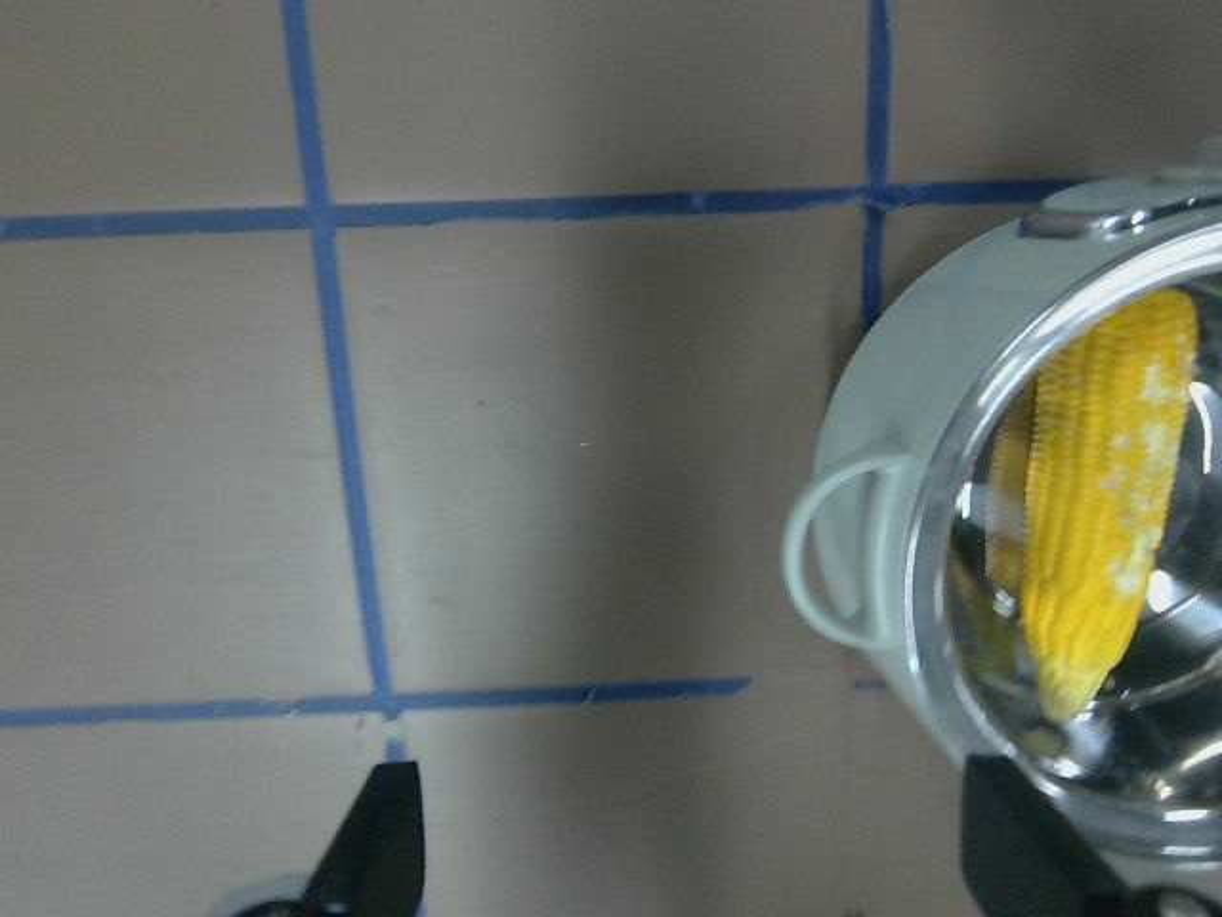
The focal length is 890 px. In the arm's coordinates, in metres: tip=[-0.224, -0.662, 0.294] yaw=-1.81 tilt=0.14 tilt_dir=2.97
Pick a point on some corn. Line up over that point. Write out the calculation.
Corn: pixel (1114, 390)
Where the gripper would land: (639, 439)
Offset right in the image ≈ 0.180 m
Offset up in the image ≈ 0.034 m
Image right, in the arm's axes = (cos(yaw), sin(yaw)) = (cos(-1.81), sin(-1.81)) = (-0.237, -0.972)
Image up, in the arm's axes = (-sin(yaw), cos(yaw)) = (0.972, -0.237)
Move = offset right × image right + offset up × image up = 0.180 × (-0.237, -0.972) + 0.034 × (0.972, -0.237) = (-0.010, -0.183) m
Target = tip + move = (-0.224, -0.662) + (-0.010, -0.183) = (-0.234, -0.845) m
Distance to move = √((-0.010)² + (-0.183)²) = 0.183 m
Already lined up (within 0.02 m)? 0.183 ≥ 0.02, so no
